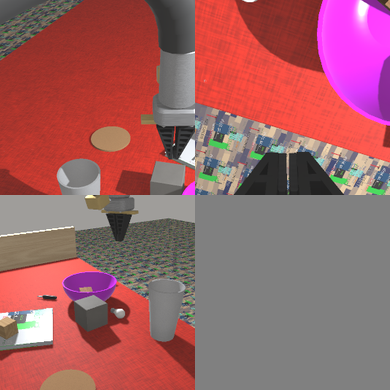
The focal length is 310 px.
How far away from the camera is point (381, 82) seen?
250 millimetres

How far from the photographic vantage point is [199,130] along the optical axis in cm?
120.2

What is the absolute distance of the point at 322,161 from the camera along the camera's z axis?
49.65 inches

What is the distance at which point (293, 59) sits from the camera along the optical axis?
0.262 meters

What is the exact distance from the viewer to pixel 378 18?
0.242 meters

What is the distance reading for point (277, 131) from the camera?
120.2 cm

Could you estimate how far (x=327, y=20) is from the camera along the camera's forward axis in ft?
0.705
